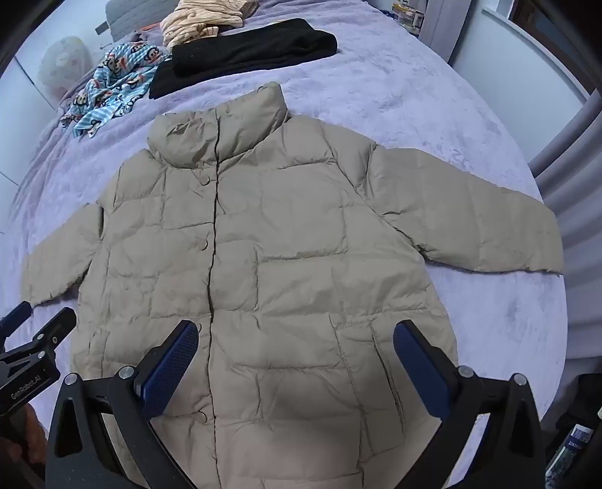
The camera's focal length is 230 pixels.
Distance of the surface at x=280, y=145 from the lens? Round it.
~30 centimetres.

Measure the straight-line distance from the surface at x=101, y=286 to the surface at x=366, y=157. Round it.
~44 centimetres.

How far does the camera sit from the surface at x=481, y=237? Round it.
~24 centimetres.

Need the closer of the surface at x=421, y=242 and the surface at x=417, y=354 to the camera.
The surface at x=417, y=354.

